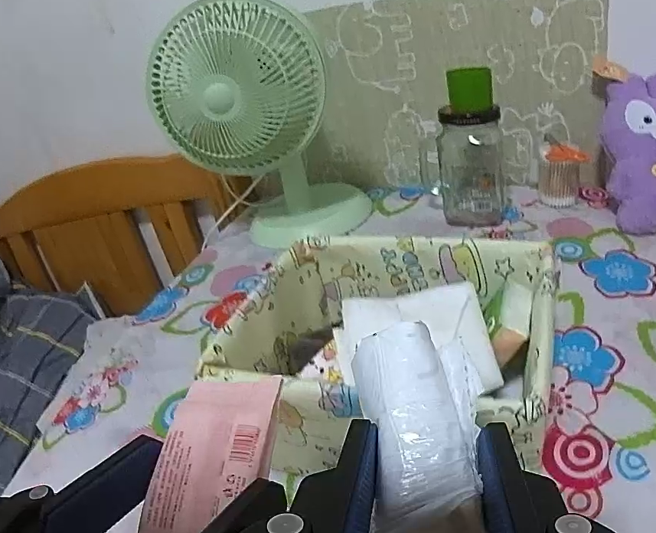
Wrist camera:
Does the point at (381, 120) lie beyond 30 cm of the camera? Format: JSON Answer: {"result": true}
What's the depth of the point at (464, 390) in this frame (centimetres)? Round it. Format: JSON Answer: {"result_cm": 12}
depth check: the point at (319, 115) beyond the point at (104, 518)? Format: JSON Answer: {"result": true}
